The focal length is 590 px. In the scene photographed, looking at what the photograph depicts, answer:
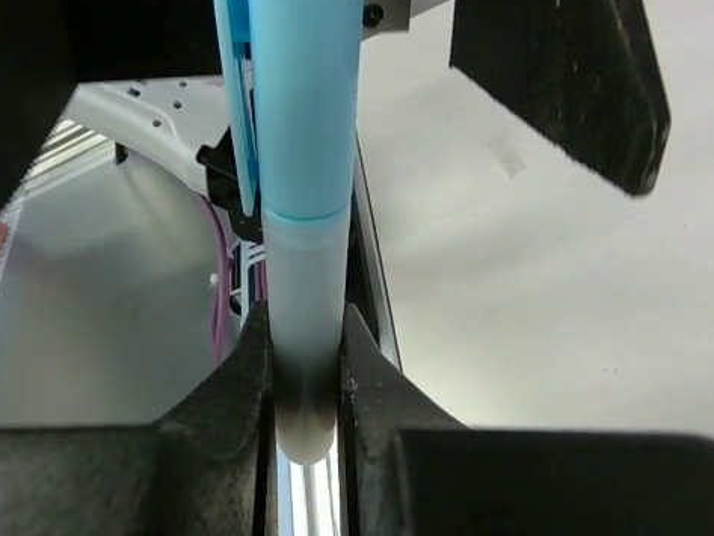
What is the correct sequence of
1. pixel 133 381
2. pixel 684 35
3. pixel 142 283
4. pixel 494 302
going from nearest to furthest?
pixel 494 302
pixel 684 35
pixel 133 381
pixel 142 283

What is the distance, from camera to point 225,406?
0.085m

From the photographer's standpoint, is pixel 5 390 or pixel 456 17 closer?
pixel 456 17

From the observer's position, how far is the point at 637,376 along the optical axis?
0.355m

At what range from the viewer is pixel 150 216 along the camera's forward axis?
0.623 metres

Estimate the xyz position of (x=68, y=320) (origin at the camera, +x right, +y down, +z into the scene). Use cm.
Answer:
(-29.8, 5.5, 59.3)

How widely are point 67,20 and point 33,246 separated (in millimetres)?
657

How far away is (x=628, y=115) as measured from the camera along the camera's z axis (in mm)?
83

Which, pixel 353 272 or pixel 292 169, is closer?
pixel 292 169

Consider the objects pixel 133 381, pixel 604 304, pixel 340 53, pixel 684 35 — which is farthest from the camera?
pixel 133 381

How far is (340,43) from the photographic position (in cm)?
6.7

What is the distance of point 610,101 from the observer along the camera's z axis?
86 millimetres

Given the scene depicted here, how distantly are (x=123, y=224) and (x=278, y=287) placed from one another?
0.596 m

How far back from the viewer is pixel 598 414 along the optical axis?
0.354 m

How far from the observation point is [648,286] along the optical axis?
378 millimetres

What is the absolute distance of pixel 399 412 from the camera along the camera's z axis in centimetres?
8.4

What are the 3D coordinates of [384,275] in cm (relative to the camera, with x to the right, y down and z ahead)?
(2.0, 0.6, 46.2)

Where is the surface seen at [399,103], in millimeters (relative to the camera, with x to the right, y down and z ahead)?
(39, -155, 553)

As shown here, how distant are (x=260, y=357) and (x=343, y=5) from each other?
0.064 m

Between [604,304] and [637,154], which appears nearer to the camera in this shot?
[637,154]

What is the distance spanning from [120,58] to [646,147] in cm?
11.1

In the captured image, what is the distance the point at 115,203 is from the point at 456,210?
410mm
